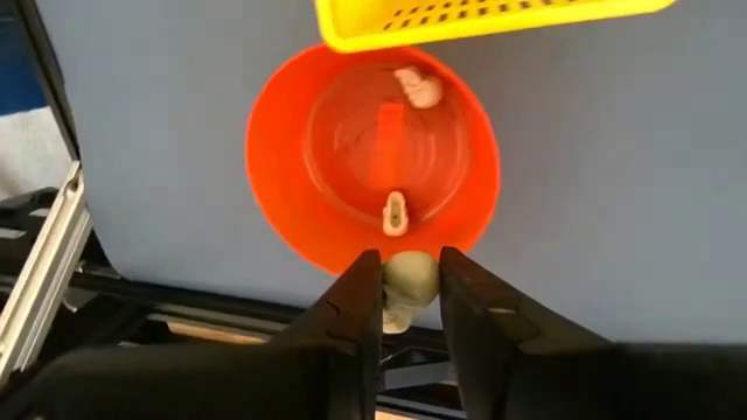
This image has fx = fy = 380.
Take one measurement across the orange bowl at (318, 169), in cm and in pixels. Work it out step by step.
True span ≈ 11.3 cm
Edge pixels: (248, 172), (492, 132)
Span in pixels = √((492 − 248)² + (172 − 132)²) = 247 px
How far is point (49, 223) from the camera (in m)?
0.261
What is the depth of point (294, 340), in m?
0.058
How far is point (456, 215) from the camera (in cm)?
18.8
